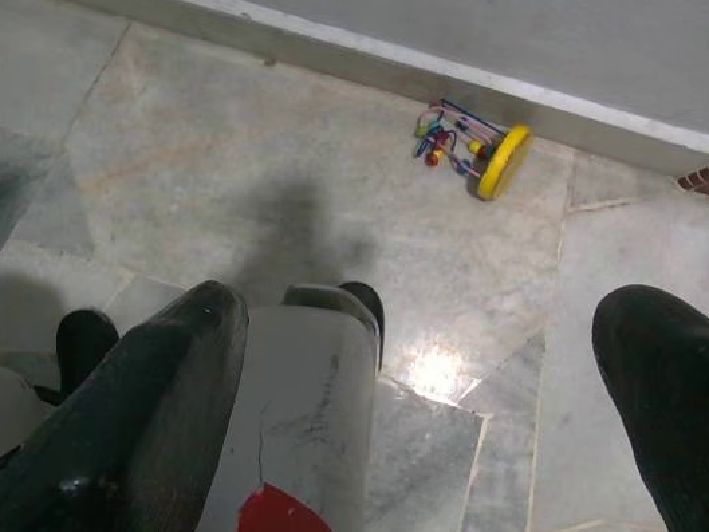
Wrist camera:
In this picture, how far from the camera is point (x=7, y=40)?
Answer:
67.3 centimetres
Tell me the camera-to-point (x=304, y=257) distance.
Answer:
63.6 centimetres
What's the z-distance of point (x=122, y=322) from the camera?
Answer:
64.0 centimetres
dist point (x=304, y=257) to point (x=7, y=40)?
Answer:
44.6 centimetres
